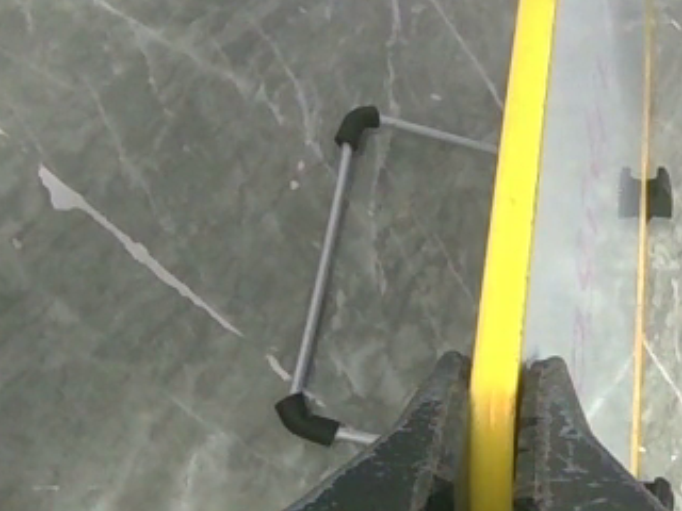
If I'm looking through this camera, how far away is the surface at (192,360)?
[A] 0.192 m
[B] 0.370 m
B
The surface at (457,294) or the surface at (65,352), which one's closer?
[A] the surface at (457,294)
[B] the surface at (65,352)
B
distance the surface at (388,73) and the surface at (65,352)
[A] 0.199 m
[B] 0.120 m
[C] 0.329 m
A
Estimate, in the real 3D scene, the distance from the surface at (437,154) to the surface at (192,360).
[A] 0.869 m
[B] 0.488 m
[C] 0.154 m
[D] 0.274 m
C
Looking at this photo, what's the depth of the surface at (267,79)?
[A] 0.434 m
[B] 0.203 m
A
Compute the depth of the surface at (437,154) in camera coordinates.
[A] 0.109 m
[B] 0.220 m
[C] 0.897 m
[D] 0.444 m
D
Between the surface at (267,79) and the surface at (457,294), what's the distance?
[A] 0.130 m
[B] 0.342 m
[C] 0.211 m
A
